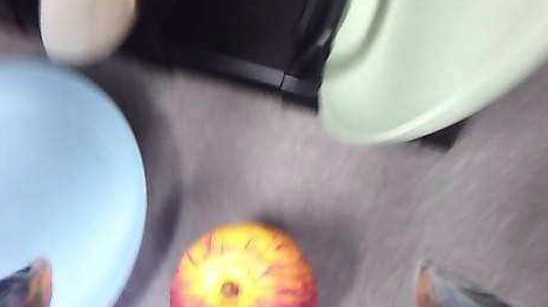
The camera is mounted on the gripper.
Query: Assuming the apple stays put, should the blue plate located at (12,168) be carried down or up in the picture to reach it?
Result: down
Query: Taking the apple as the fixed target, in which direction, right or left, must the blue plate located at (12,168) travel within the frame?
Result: right
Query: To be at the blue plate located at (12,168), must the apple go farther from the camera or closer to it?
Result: farther
